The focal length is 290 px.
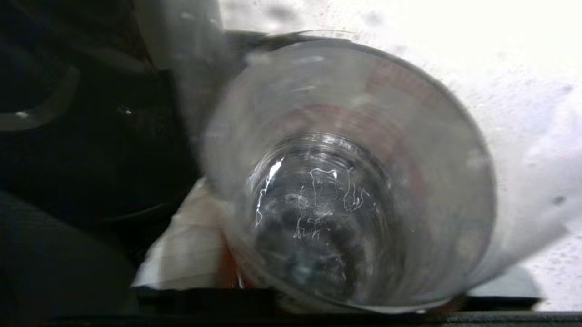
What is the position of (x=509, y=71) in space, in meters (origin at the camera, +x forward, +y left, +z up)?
(0.217, -0.165, 0.073)

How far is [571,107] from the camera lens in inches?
8.15

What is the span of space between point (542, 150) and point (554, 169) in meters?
0.014

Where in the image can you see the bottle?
[345,181]

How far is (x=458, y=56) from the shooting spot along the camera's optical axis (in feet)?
0.720

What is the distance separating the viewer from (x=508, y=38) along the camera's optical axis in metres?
0.231

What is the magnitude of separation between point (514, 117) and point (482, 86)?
1.22 inches

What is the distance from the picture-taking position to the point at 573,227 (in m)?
0.177

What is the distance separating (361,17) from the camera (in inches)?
9.00

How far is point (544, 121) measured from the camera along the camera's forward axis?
201mm

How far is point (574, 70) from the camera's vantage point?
22.1cm

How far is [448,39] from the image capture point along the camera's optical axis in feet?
0.741

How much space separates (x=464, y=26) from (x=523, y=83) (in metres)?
0.064

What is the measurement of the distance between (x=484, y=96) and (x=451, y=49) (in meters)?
0.045

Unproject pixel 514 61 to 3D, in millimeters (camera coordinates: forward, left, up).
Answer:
(221, -173, 83)
